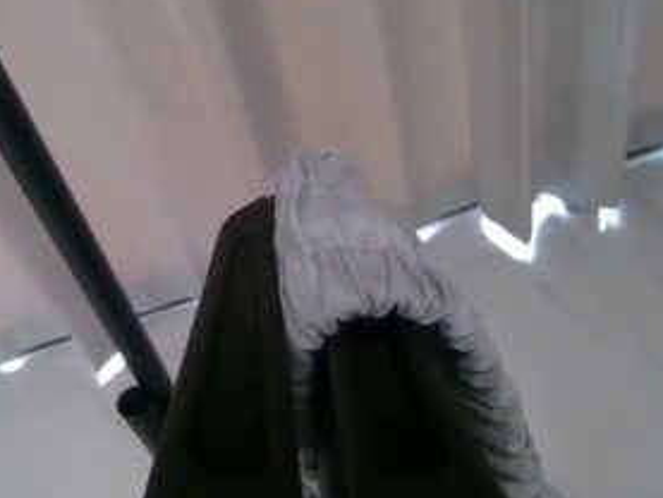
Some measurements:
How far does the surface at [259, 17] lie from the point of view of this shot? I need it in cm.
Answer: Its depth is about 113.2 cm.
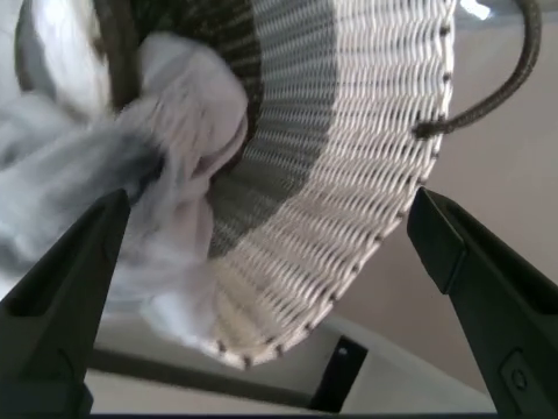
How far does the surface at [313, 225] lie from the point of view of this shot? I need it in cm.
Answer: Its depth is about 40.6 cm.
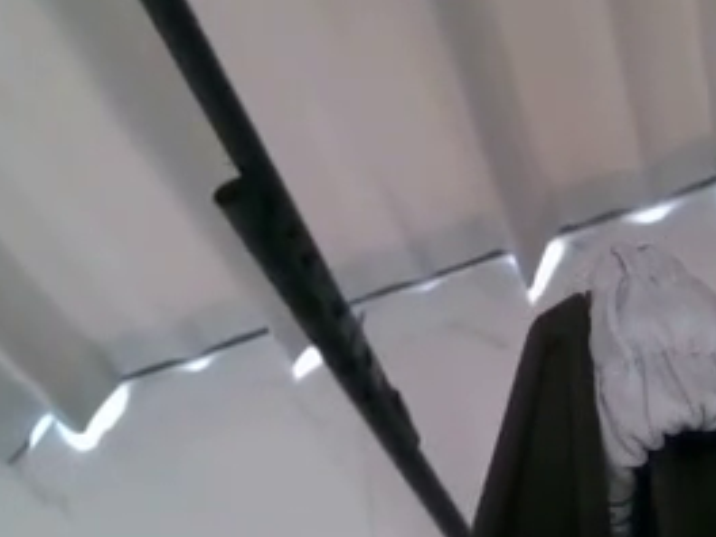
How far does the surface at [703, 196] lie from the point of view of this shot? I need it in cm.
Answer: Its depth is about 146.2 cm.
